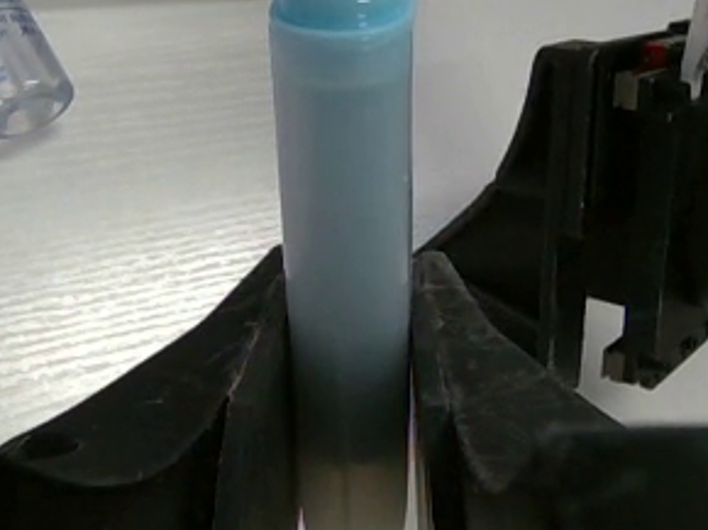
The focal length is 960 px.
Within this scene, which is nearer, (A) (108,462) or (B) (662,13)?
(A) (108,462)

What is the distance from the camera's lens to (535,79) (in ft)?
0.798

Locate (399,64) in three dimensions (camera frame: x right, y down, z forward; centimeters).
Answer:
(0.4, -2.0, 9.3)

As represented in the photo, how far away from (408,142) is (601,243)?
0.166m

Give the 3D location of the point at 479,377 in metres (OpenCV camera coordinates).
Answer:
(0.012, 0.011, 0.093)

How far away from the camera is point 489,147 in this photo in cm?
39.1

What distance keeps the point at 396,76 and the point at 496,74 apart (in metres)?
0.326

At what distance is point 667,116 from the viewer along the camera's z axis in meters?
0.232

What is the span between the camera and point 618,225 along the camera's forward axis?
0.253 meters

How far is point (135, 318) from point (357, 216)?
8.75 inches

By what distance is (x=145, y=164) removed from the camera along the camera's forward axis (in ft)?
1.087

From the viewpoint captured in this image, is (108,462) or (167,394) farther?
(167,394)

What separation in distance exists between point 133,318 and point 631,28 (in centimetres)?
28.4

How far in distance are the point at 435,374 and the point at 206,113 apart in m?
0.269

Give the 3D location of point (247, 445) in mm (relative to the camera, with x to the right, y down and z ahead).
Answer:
(-8, 14, 76)

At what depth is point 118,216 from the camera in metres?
0.320

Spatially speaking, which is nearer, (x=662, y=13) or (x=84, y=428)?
(x=84, y=428)

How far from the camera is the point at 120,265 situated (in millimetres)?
315

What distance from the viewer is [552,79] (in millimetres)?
239

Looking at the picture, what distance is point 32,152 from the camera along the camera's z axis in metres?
0.318

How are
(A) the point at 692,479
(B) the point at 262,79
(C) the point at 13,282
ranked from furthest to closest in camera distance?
(B) the point at 262,79, (C) the point at 13,282, (A) the point at 692,479

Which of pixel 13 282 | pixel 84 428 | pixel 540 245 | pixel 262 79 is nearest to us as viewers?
pixel 84 428
